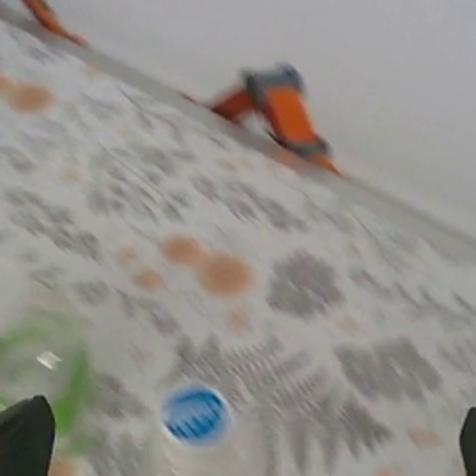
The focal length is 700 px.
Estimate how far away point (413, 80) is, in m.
0.52
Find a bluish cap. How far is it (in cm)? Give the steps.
Location: (197, 414)
Edge pixels: (161, 415), (230, 415)
Span in pixels = 230 - 161 = 69 px
True span ~ 2.7 cm
Distance = focal length * true span / span in pixels = 700 * 2.7 / 69 = 27.4 cm
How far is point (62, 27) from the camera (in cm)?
70.7
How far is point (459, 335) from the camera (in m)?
0.51
